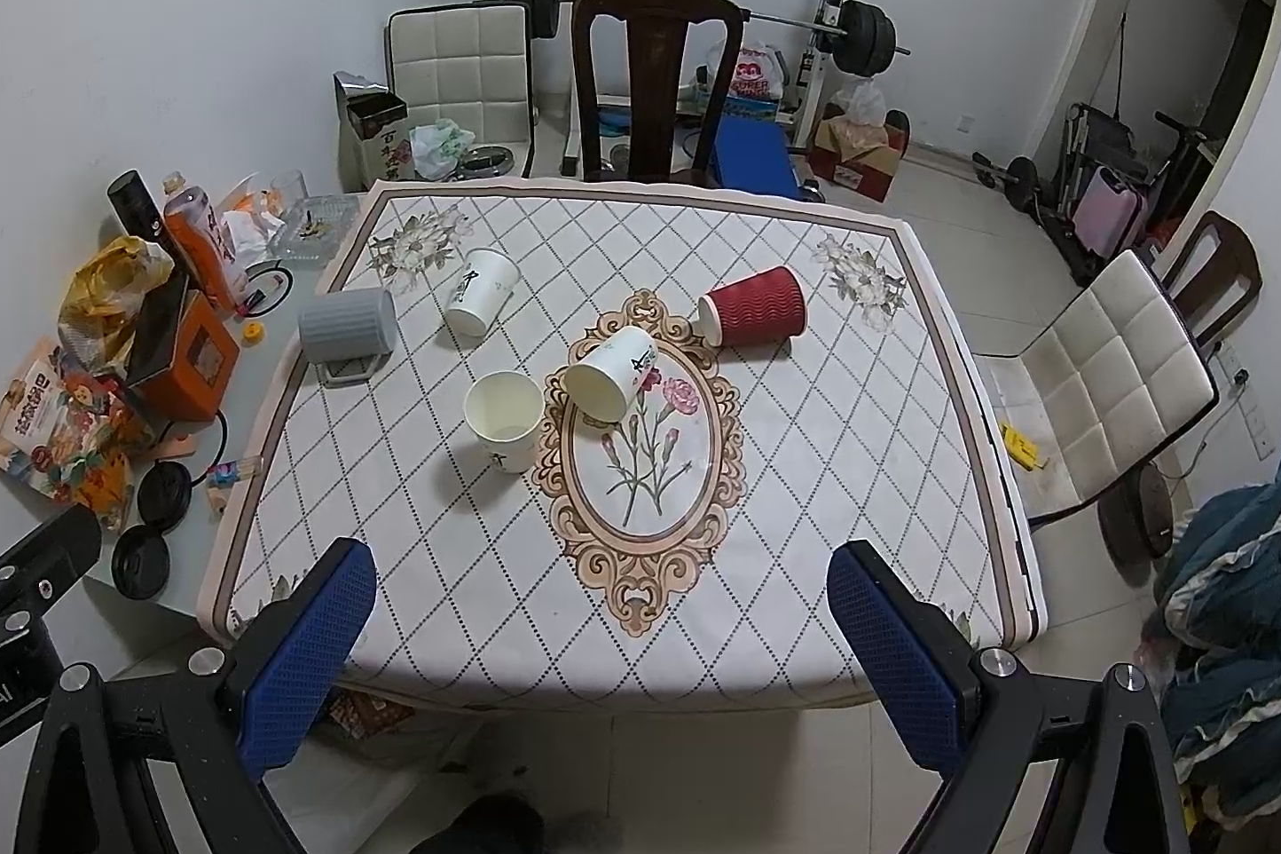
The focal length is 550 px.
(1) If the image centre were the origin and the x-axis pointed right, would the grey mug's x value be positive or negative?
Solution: negative
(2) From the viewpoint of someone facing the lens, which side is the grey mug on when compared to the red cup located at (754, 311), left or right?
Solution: right
